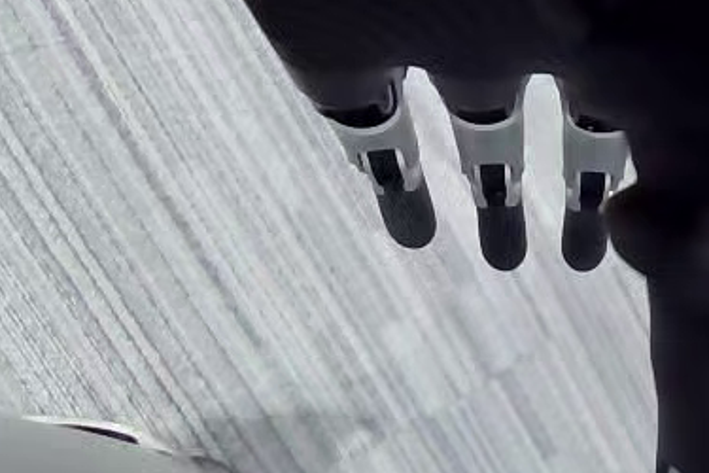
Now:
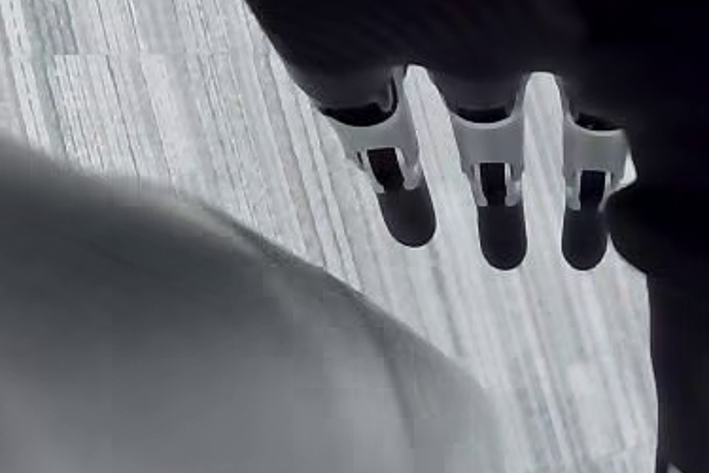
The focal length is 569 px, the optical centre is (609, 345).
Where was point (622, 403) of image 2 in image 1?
[443, 354]
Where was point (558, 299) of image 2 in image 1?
[345, 268]
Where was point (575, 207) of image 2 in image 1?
on the gripper
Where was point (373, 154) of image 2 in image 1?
on the gripper
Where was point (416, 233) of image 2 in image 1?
on the gripper
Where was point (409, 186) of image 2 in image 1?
on the gripper
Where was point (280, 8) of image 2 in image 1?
on the gripper
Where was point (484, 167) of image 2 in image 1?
on the gripper
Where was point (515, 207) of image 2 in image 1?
on the gripper
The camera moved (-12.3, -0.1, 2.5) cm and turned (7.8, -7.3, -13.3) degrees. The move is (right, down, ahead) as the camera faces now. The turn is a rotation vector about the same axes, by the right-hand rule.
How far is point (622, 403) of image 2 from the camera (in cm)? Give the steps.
Same point in image 1: (443, 354)
Lens distortion: small
With the camera's turn undone = (443, 354) rotated by (-7.8, 7.3, 13.3) degrees = (511, 401)
Disparity in x = 511 - 622 = -111 px
Pixels from centre = 511 - 609 = -98 px
Depth = (focal length * move right - pixels from centre * move ahead) / disparity = (569 * (-12.3) - (-98) * 2.5) / (-111) = (-6998.7 - (-245)) / (-111) = -6753.7 / (-111) = 60.8 cm
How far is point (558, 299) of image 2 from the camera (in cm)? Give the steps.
Same point in image 1: (345, 268)
Lens distortion: small
With the camera's turn undone = (345, 268) rotated by (-7.8, 7.3, 13.3) degrees = (446, 300)
Disparity in x = 446 - 558 = -112 px
Pixels from centre = 446 - 609 = -163 px
Depth = (focal length * move right - pixels from centre * move ahead) / disparity = (569 * (-12.3) - (-163) * 2.5) / (-112) = (-6998.7 - (-407.5)) / (-112) = -6591.2 / (-112) = 58.9 cm
